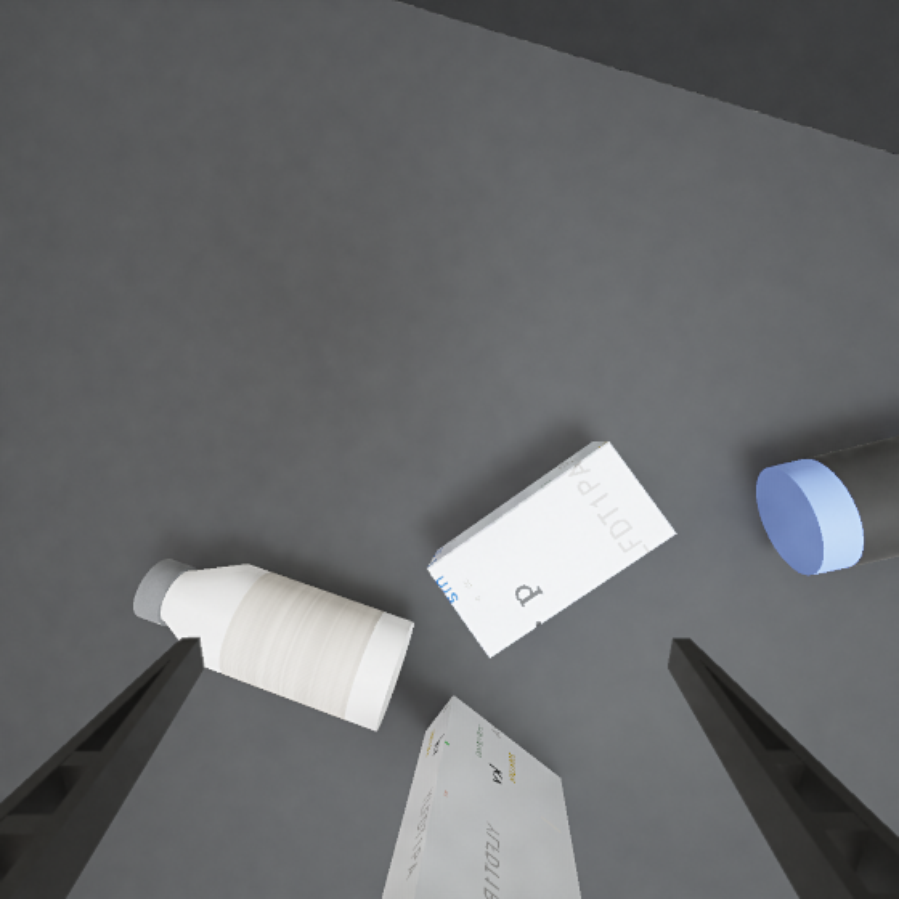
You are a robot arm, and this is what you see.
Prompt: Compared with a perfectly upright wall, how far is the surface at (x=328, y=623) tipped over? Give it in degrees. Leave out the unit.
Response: 38

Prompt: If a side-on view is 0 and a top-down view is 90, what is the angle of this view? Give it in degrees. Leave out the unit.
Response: 84

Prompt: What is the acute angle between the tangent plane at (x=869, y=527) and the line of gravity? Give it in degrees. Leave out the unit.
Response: 82

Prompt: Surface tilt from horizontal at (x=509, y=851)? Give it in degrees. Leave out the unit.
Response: 90

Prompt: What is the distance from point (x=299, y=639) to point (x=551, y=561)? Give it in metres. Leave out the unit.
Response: 0.12

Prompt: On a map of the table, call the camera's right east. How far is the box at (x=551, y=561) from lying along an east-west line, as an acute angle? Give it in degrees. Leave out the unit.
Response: 36

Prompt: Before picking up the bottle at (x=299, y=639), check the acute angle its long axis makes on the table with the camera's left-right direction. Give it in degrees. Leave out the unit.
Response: 17

